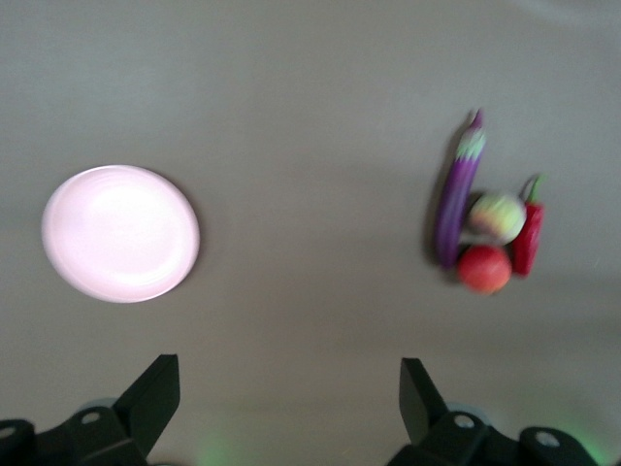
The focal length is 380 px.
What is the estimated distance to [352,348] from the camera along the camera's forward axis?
0.66 metres

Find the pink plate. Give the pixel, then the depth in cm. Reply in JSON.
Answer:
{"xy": [121, 234], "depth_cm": 53.8}

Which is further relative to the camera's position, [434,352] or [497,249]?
[434,352]

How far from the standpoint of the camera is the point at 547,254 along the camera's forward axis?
66.8 cm

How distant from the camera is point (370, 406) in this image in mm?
700

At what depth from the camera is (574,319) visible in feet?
2.36

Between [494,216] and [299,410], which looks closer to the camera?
[494,216]

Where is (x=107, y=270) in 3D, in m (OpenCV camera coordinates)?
(-0.301, 0.048, 0.546)

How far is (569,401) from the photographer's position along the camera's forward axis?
0.78 metres

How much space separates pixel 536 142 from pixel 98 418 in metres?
0.69

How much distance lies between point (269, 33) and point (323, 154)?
17.7cm

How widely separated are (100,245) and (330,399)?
0.46 meters

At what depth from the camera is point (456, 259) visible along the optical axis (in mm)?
637

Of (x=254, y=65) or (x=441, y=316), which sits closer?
(x=254, y=65)

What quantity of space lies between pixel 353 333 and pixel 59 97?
555 mm

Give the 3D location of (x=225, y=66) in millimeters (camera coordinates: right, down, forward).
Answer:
(-118, -230, 503)

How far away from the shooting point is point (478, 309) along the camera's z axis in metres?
0.68

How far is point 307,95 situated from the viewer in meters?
0.53
